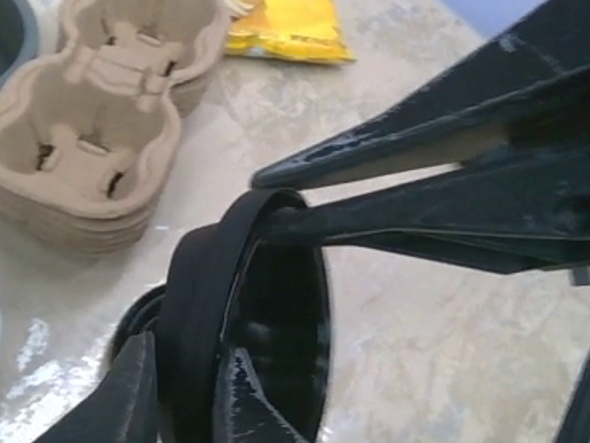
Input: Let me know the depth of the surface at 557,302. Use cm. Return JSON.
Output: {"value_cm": 55.6}
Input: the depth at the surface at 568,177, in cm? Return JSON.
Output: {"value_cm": 12.9}
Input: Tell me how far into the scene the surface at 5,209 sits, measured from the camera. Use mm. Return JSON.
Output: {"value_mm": 334}
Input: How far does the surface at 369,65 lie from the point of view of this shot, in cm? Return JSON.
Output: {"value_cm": 60.0}
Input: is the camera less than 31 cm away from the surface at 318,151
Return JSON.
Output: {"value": true}
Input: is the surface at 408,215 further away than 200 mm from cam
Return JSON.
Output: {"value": false}
